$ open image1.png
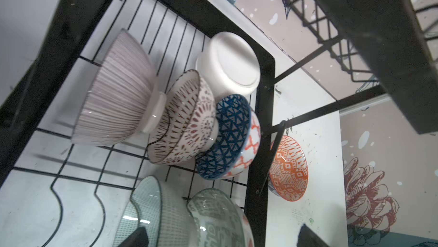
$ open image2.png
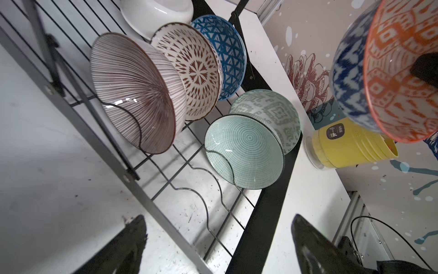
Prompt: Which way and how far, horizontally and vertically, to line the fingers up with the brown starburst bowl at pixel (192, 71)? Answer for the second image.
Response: Lining up the fingers on the brown starburst bowl at pixel (192, 71) means moving them 4 cm left and 6 cm up.

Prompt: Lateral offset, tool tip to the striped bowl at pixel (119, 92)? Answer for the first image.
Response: The lateral shift required before the jaws line up with the striped bowl at pixel (119, 92) is 8 cm left.

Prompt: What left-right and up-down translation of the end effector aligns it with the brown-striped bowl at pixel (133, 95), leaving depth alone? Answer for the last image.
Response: The planar move that aligns the end effector with the brown-striped bowl at pixel (133, 95) is 10 cm left and 4 cm up.

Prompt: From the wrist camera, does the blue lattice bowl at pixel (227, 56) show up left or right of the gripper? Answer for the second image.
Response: Relative to my fingers, the blue lattice bowl at pixel (227, 56) is on my right.

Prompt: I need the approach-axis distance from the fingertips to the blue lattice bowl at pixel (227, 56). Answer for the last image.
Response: The along-axis distance from the fingertips to the blue lattice bowl at pixel (227, 56) works out to 20 cm.

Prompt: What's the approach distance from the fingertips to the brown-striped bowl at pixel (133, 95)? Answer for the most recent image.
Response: The brown-striped bowl at pixel (133, 95) lies ahead of the gripper tips, along the gripper axis, by 13 cm.

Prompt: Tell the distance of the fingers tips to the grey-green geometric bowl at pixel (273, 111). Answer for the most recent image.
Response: From the fingertips, the distance to the grey-green geometric bowl at pixel (273, 111) comes to 20 cm.

